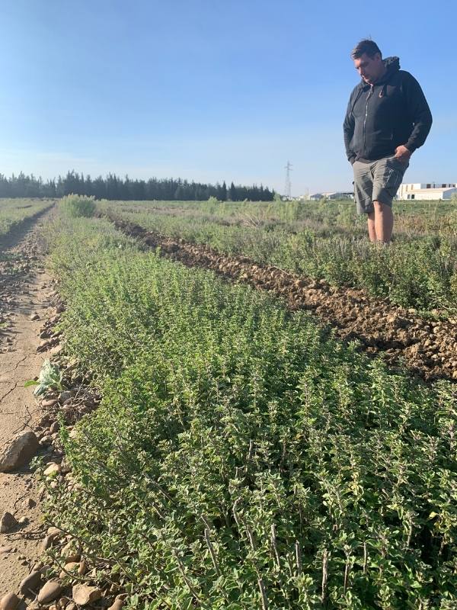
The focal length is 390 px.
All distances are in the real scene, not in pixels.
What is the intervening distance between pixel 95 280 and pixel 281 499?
16.1 feet

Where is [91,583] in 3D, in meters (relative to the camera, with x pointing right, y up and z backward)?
(-0.71, -1.44, -2.04)

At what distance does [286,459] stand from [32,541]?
5.32ft

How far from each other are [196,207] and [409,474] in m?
34.3

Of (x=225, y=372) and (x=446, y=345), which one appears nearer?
(x=225, y=372)

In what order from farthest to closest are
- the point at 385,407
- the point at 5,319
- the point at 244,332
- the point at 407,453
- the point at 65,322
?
the point at 5,319, the point at 65,322, the point at 244,332, the point at 385,407, the point at 407,453

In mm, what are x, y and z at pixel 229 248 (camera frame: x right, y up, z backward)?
(26, 1288, -8945)

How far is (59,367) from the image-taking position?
4344 mm

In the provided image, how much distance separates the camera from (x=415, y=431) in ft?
6.66

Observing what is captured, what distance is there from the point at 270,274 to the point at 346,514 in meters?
5.46

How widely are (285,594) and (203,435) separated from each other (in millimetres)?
850

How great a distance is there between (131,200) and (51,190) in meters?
21.5

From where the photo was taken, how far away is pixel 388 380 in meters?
2.49

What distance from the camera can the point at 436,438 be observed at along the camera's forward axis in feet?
6.15

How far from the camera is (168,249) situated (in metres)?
10.4

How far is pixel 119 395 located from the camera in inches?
109

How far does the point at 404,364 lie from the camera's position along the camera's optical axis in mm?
3379

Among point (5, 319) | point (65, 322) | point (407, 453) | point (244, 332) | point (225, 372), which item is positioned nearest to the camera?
point (407, 453)

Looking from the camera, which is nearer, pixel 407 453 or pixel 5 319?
pixel 407 453

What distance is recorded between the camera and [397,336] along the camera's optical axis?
399cm

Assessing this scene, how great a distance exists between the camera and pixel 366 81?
18.4 ft

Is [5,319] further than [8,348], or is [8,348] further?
[5,319]

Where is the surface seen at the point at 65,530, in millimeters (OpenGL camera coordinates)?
(-848, -1174, -2057)
